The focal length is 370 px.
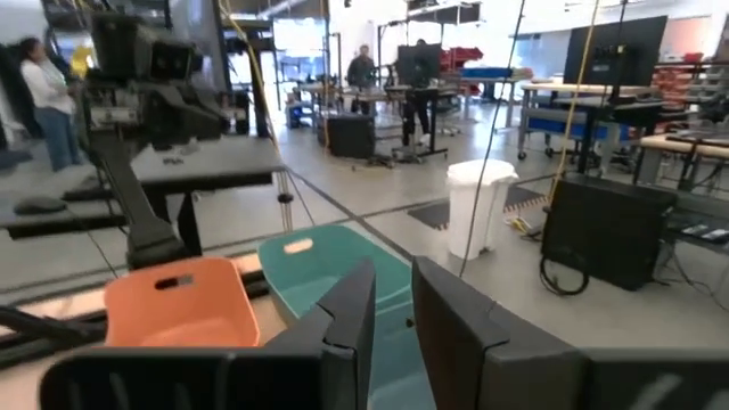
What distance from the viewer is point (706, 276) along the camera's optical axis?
2239 millimetres

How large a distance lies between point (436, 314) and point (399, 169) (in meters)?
4.46

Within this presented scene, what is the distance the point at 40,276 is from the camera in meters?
2.38

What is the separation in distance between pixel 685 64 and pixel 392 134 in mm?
3496

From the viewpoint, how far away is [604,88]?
2632 millimetres

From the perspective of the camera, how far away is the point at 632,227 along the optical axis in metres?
2.05

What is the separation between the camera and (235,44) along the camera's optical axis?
4.008ft

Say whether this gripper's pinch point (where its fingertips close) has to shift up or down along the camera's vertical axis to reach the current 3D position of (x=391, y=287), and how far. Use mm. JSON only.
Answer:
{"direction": "down", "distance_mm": 121}

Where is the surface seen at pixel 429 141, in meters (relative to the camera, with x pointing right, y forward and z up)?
(0.890, 4.857, 0.850)

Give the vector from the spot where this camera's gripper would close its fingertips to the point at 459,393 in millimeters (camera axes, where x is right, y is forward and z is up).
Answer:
(8, -40, -17)

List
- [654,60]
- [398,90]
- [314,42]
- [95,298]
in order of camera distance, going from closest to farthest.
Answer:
[95,298] < [654,60] < [398,90] < [314,42]

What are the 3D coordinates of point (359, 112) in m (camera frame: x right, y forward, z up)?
(-0.046, 5.229, 1.336)

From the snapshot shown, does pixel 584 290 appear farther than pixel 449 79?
No

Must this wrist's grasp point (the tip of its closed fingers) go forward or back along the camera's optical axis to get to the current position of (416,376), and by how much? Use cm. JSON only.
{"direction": "forward", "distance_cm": 41.3}

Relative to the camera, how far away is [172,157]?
3.912ft

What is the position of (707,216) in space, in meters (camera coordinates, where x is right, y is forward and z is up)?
(1.957, 2.061, -0.062)

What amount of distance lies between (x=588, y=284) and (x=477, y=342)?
2567 millimetres

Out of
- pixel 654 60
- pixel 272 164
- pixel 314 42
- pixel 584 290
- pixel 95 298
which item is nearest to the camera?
pixel 95 298

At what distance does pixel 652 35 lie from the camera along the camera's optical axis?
2321 millimetres

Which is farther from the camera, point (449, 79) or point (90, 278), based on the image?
point (449, 79)

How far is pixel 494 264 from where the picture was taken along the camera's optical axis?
246.2 centimetres

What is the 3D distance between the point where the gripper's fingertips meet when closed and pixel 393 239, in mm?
2709

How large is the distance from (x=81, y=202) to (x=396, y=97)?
4.15m

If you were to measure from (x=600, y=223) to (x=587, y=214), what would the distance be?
0.09m

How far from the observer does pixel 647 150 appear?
2288 millimetres

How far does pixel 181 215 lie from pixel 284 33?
14.693 feet

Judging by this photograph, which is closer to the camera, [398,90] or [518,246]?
[518,246]
